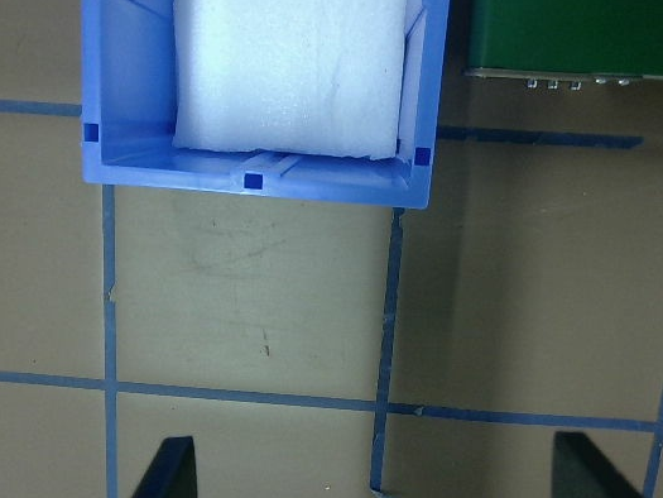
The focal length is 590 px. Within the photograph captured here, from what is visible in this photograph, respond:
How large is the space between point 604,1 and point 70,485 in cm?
58.7

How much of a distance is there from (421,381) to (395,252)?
0.116 m

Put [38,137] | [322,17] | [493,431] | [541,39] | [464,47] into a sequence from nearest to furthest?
[541,39] < [322,17] < [464,47] < [38,137] < [493,431]

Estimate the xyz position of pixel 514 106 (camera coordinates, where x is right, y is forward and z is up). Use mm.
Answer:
(142, 455, 110)

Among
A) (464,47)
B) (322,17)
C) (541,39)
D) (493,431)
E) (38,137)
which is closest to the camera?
(541,39)

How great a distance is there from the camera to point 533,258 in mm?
480

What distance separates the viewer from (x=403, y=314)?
1.623ft

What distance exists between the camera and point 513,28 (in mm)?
373

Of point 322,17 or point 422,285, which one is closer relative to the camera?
point 322,17

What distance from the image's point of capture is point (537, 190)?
18.43 inches

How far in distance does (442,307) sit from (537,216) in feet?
0.348

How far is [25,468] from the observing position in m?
0.542

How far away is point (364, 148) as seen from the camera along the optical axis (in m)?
0.433

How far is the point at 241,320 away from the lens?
1.647 feet

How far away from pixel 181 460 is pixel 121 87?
28.0 centimetres

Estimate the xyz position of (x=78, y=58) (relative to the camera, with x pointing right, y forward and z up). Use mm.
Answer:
(-200, 459, 151)

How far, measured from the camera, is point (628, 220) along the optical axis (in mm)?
471

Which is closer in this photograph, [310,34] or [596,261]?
[310,34]

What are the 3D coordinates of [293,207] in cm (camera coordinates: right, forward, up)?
(-3.1, 47.9, 3.4)

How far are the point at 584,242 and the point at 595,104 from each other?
0.109 m

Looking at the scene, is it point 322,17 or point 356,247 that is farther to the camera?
point 356,247

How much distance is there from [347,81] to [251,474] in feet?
1.162

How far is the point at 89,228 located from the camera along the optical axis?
489 millimetres
